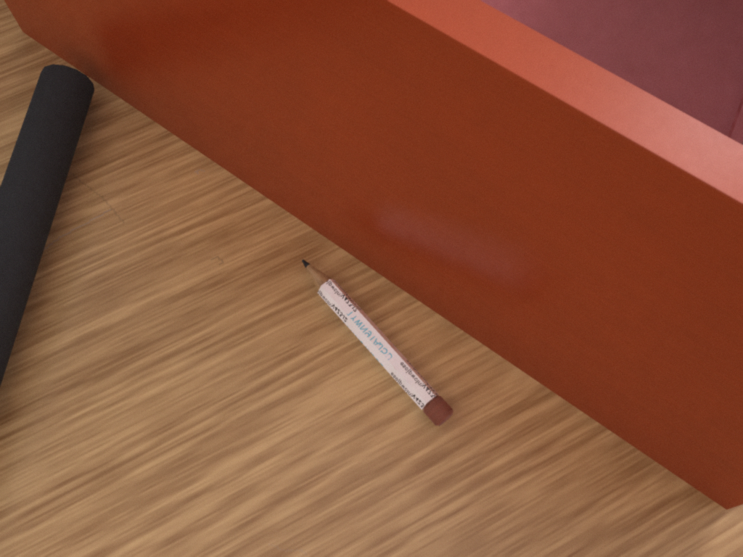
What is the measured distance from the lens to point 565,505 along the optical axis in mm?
314

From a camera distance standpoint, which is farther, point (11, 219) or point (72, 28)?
point (72, 28)

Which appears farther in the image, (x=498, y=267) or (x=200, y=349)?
(x=200, y=349)

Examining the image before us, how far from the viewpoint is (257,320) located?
13.65 inches

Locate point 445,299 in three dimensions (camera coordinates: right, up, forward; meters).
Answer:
(0.031, -0.009, 0.328)

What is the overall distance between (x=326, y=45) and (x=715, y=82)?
0.788 feet

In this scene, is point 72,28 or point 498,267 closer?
point 498,267

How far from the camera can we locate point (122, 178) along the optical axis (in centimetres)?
37.6

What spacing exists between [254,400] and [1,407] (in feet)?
0.345

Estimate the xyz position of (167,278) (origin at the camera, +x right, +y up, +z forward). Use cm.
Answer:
(-9.1, 0.0, 35.5)

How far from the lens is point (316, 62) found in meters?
0.245

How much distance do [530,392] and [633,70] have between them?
0.173 meters

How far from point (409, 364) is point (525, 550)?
85 mm

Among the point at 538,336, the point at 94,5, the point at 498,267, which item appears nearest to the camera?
the point at 498,267

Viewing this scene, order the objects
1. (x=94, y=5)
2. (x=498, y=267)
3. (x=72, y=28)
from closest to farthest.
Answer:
(x=498, y=267), (x=94, y=5), (x=72, y=28)

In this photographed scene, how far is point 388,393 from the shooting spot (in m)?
0.333

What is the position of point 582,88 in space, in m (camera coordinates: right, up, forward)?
(0.050, 0.045, 0.188)

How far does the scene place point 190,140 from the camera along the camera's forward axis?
37.7 cm

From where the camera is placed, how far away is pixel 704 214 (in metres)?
0.186

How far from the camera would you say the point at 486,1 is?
0.411 metres

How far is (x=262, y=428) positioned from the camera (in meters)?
0.327

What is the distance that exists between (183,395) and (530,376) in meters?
0.146

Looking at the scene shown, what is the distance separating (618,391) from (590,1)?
0.723ft
